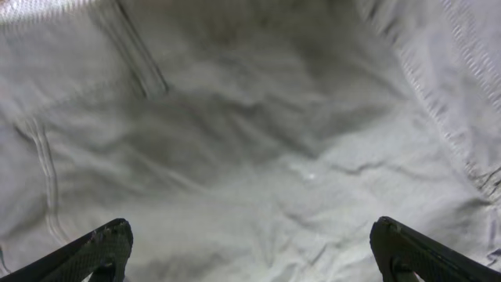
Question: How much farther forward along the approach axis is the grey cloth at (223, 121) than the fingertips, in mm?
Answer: about 72 millimeters

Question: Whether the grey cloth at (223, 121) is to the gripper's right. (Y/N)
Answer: N

